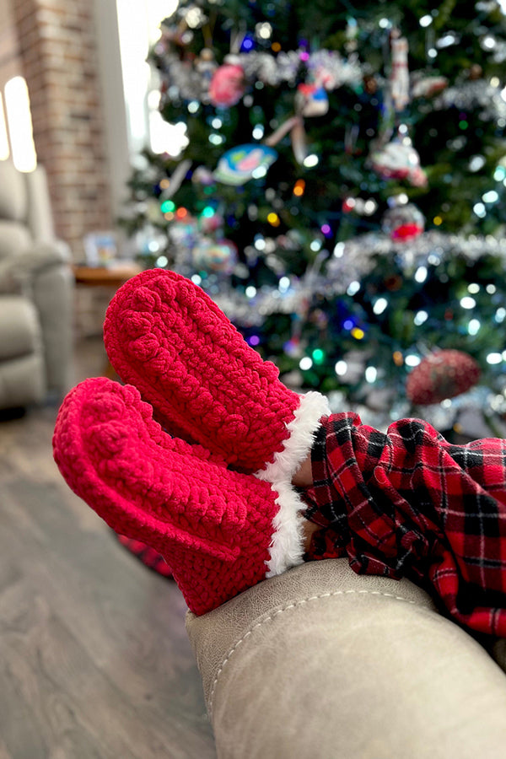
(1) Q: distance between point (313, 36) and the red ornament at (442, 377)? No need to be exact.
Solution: 23 inches
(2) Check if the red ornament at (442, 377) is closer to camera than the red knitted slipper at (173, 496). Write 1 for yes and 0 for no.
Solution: 0
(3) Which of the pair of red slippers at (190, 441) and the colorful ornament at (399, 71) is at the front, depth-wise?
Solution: The pair of red slippers
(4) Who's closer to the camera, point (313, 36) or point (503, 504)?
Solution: Point (503, 504)
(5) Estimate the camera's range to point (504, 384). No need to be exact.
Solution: 54 inches
